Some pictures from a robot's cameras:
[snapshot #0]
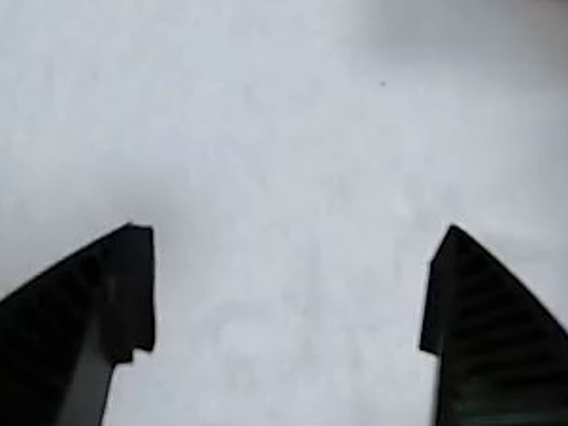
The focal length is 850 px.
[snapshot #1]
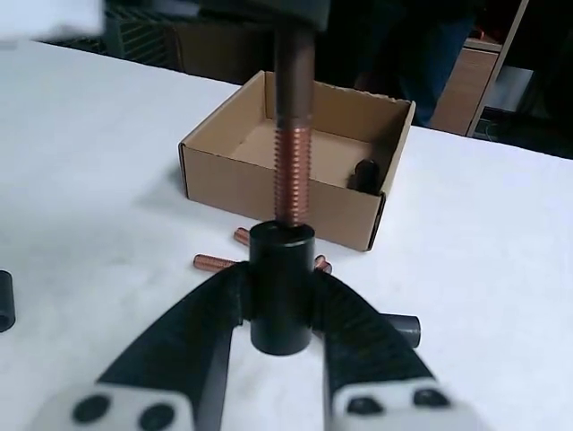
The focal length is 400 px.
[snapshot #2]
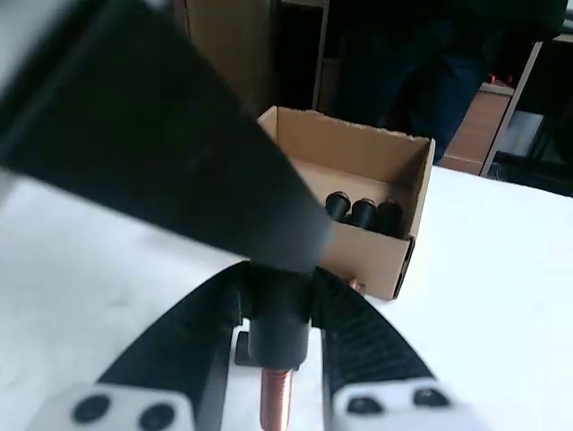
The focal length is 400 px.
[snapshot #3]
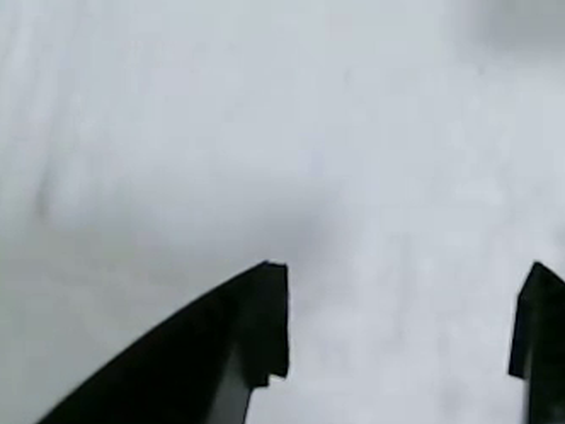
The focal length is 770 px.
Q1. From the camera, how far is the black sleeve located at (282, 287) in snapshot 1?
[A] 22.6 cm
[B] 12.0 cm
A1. B

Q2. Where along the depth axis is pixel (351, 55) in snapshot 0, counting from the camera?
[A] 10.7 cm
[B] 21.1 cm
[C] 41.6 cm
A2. B

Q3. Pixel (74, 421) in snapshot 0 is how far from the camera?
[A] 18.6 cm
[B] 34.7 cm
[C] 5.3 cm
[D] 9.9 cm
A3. D

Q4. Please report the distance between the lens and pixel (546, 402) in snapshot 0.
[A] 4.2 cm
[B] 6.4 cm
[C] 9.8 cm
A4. C

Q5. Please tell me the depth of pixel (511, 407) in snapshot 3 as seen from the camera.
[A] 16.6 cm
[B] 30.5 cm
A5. A

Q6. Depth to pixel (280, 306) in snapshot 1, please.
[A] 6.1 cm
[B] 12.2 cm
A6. B

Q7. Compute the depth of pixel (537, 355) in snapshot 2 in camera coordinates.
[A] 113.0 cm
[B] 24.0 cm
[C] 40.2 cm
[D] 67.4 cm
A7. B

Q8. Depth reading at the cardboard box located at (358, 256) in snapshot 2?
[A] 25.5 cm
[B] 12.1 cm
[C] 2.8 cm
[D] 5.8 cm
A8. A

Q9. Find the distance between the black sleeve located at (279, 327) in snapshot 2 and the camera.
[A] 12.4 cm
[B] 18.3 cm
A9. A

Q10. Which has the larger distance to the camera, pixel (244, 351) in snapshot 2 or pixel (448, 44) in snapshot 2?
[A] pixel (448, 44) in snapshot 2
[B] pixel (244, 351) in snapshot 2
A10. A

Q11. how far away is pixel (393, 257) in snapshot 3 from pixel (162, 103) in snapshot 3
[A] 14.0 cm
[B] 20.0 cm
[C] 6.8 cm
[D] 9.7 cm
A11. C

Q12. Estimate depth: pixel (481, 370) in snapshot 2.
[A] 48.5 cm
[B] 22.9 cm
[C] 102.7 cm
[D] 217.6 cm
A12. B

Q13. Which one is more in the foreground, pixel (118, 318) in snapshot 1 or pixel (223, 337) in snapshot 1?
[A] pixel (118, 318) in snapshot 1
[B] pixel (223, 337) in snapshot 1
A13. B

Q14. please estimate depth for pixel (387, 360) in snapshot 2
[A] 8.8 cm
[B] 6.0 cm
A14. A

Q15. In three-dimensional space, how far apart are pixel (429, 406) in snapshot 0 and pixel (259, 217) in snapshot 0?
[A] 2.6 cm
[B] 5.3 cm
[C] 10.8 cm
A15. B

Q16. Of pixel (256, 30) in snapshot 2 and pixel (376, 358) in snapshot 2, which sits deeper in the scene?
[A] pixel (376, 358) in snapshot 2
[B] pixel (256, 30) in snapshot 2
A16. B

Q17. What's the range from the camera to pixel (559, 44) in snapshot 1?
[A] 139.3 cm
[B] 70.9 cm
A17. A

